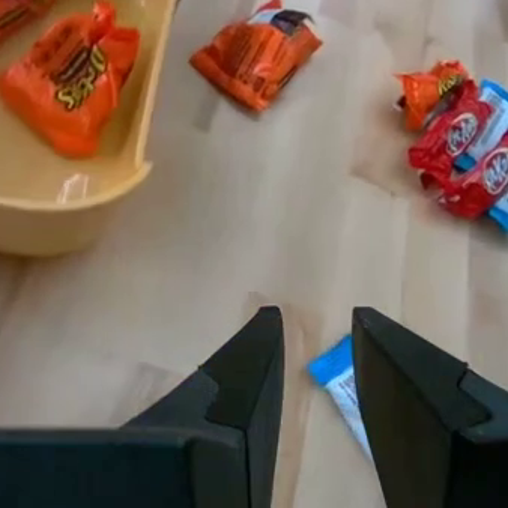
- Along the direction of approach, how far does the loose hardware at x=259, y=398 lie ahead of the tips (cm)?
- I can't spot any loose hardware.
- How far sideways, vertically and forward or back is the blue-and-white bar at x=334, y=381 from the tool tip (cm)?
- The three-part move needed to put the fingertips on the blue-and-white bar at x=334, y=381 is 1.8 cm to the right, 8.7 cm down and 10.0 cm forward.
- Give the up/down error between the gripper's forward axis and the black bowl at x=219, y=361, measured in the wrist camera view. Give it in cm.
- I can't find the black bowl in this picture.
